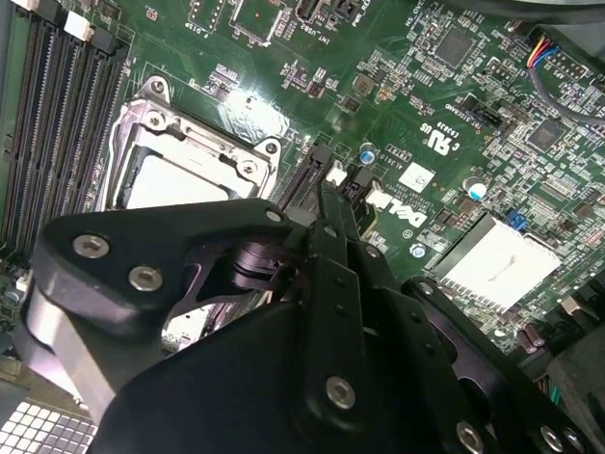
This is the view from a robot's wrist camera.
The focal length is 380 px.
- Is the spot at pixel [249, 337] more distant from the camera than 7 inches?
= No
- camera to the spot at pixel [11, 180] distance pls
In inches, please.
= 7.6
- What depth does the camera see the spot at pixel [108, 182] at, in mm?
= 187
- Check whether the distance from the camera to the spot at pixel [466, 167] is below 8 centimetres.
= No
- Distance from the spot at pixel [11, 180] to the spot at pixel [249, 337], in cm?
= 18.7
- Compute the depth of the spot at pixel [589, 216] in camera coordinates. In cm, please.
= 18.7
